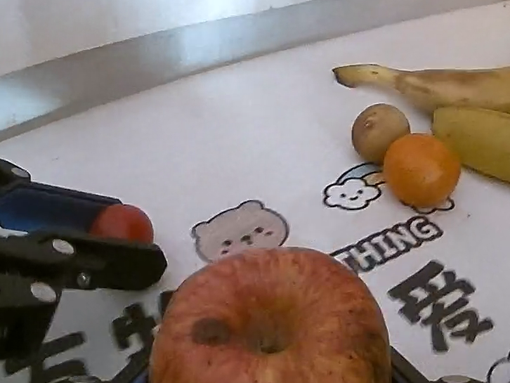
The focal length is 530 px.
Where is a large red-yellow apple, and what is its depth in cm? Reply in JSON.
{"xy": [270, 372], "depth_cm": 9.9}
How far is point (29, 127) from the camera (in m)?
0.285
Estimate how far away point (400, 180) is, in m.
0.217
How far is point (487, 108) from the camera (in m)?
0.248
